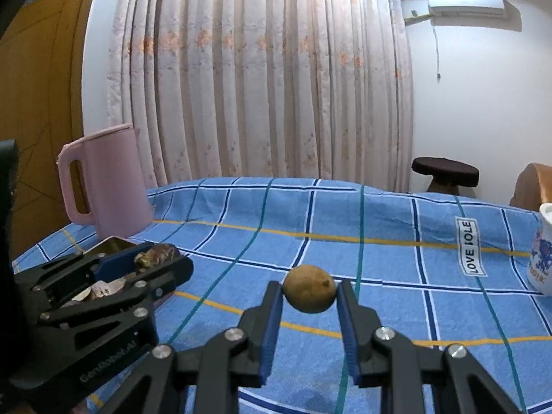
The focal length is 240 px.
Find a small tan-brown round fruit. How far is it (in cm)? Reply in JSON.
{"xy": [309, 286], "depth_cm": 11.4}
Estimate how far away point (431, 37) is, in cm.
161.1
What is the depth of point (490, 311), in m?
0.186
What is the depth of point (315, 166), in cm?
143.2
